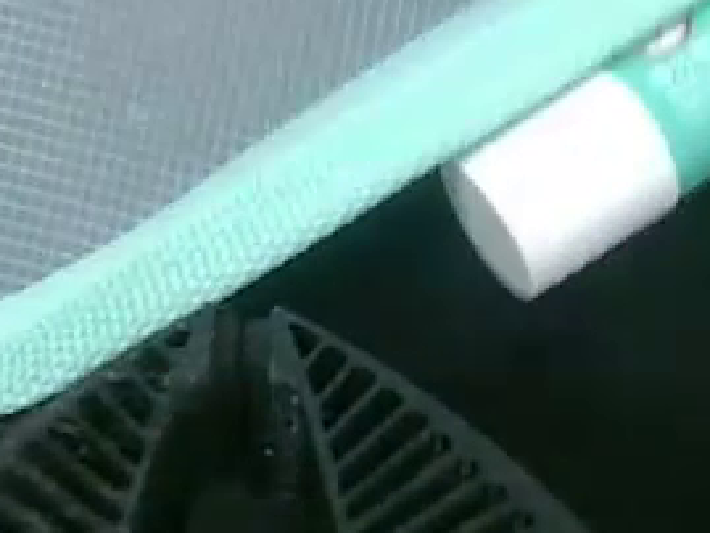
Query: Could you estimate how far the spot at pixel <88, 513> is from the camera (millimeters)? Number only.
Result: 100
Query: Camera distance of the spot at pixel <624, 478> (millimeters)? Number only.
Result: 151
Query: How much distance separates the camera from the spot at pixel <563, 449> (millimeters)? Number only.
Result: 151
